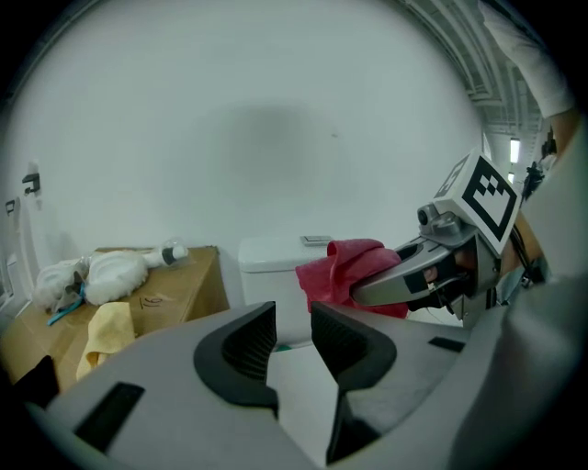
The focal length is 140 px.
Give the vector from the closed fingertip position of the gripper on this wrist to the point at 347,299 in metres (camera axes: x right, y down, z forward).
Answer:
(0.049, 0.016, 0.024)

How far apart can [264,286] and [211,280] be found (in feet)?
0.618

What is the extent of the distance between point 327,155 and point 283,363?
645 mm

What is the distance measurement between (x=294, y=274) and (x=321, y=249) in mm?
83

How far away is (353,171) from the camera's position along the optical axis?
0.467m

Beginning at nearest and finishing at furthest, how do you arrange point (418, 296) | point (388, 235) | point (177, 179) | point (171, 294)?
point (418, 296) < point (171, 294) < point (177, 179) < point (388, 235)

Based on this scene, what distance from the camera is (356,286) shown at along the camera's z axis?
0.133m

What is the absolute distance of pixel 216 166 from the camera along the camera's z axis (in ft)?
1.186

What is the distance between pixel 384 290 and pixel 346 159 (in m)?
0.477

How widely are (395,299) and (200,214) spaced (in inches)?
19.73

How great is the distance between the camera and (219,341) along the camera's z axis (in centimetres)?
5.2

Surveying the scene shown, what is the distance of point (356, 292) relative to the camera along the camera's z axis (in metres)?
0.131

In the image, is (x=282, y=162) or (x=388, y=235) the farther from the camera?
(x=388, y=235)

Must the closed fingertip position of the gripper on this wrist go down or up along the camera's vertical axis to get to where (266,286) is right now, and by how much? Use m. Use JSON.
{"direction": "down", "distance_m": 0.058}

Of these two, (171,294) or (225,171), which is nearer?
(171,294)

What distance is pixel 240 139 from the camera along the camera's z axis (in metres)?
0.352

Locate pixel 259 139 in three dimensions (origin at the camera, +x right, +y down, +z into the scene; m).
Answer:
(-0.104, -0.285, 0.365)

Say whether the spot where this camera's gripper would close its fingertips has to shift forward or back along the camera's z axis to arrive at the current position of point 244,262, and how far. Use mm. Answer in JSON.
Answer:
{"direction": "forward", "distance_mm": 143}

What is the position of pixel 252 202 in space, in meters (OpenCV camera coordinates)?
(-0.133, -0.101, 0.422)

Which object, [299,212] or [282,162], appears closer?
[282,162]

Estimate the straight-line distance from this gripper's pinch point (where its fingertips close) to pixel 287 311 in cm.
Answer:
25.5

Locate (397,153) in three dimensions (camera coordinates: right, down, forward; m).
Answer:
(0.462, -0.363, 0.487)

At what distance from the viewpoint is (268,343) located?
9.3 centimetres

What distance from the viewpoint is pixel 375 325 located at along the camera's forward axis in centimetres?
6.2

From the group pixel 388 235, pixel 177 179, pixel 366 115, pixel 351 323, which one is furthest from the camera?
pixel 388 235

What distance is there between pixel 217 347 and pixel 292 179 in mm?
446

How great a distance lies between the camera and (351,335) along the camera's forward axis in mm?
63
